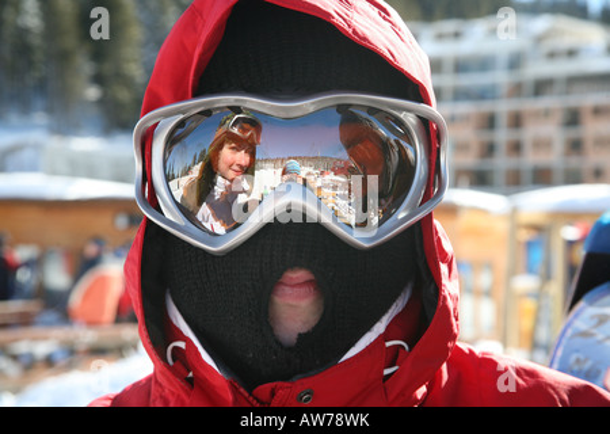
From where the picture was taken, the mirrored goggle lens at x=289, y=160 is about fifty-nine centimetres away.
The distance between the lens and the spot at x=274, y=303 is fifty-nine centimetres.
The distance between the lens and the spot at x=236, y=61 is sixty-one centimetres.
